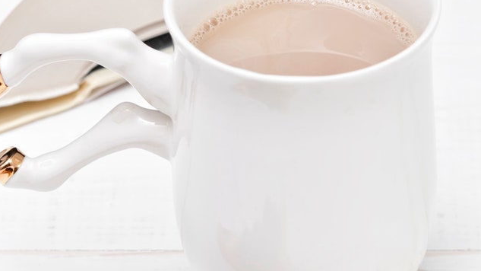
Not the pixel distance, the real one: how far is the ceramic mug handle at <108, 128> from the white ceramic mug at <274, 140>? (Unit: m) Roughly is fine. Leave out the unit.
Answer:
0.07
